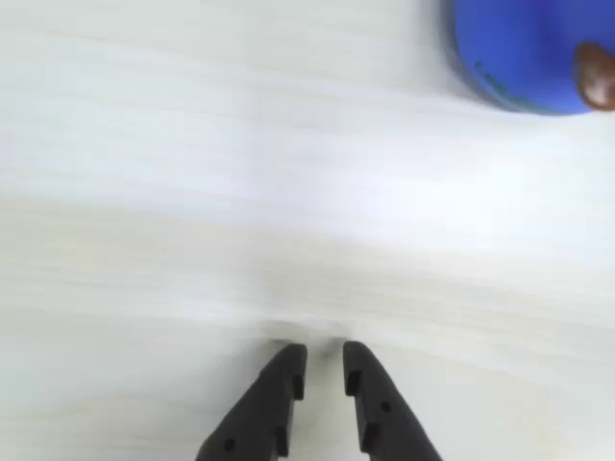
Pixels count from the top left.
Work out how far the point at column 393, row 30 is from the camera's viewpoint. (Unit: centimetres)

Its depth is about 12.9cm.

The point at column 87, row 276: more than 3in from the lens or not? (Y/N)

Y

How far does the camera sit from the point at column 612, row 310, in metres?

Roughly 0.135m.

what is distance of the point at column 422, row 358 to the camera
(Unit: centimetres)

It's roughly 13.6cm from the lens.

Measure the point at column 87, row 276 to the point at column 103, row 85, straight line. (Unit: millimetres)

Somewhere around 73mm.

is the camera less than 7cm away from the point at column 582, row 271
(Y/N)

N

